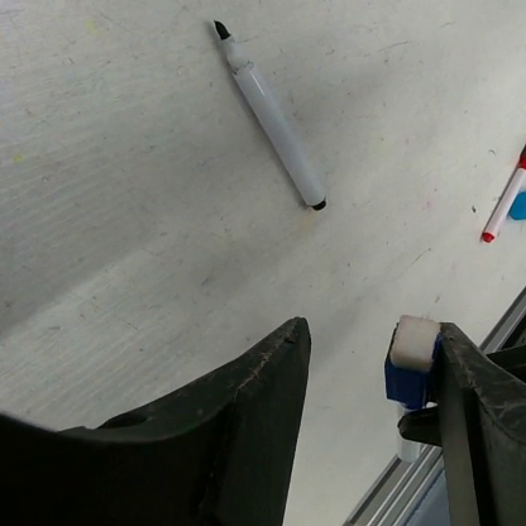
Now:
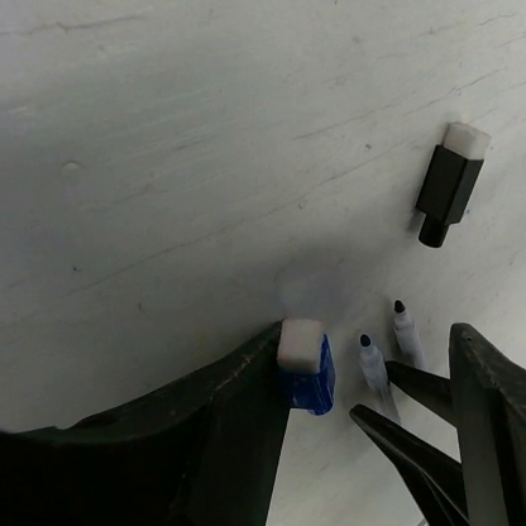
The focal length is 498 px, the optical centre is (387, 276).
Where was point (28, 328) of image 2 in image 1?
out of view
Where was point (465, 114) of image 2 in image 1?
out of view
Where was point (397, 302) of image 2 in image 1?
[220, 26]
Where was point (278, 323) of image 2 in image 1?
moved
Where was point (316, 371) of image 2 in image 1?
moved
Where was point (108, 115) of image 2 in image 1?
out of view
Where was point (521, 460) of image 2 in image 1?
on the gripper
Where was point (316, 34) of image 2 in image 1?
out of view
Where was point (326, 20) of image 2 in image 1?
out of view
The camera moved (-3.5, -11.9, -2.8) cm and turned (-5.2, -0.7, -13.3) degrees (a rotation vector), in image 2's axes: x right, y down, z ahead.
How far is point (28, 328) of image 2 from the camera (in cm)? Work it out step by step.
Match in image 1: out of view, so can't triangulate
Depth by eye ≈ 9.3 cm
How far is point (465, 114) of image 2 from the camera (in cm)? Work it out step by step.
Match in image 1: out of view, so can't triangulate
Depth by eye ≈ 16.2 cm
